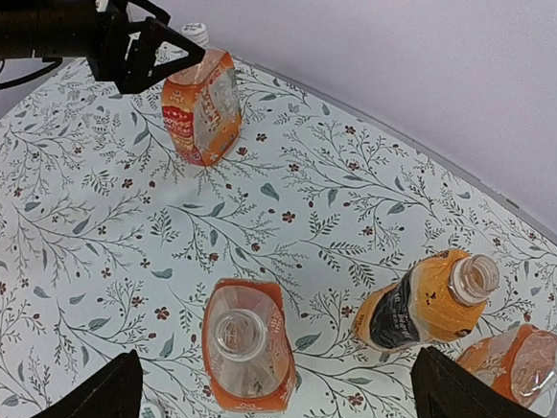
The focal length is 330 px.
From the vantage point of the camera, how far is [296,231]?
1.374ft

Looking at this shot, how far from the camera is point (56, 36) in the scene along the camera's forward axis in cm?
19.3

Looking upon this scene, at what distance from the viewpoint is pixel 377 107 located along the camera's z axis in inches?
20.83

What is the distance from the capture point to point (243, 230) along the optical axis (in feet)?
1.357

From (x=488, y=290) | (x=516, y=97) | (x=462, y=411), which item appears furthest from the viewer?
(x=516, y=97)

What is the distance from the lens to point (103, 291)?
1.169ft

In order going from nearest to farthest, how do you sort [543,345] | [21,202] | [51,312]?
[543,345], [51,312], [21,202]

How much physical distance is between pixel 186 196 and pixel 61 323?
24.0 cm

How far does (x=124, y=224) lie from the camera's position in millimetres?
404

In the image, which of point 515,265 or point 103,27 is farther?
point 515,265

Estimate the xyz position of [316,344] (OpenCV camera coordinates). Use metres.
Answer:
(0.044, 0.154, 0.348)

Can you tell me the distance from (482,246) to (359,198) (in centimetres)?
20.7

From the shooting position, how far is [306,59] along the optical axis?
1.759 ft

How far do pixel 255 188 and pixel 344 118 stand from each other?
0.675 feet

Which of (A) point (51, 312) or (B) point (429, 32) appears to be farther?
(B) point (429, 32)

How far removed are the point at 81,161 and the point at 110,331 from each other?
10.82 inches

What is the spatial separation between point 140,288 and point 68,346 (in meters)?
0.123

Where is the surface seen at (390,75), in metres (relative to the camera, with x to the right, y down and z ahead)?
(0.178, -0.210, 0.467)

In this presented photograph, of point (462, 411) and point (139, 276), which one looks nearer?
point (462, 411)

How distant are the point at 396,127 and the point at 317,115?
0.141m

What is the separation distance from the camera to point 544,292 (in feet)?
1.279

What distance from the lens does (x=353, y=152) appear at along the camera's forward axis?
0.491m

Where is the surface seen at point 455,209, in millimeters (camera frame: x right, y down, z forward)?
(273, 1, 454)
